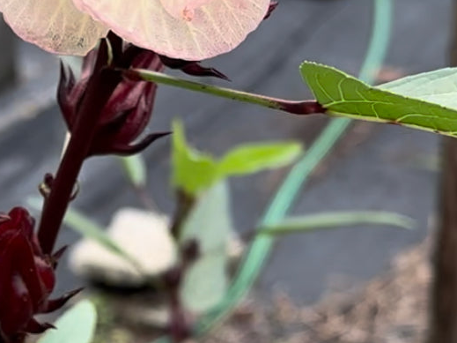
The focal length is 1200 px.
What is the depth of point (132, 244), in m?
2.217
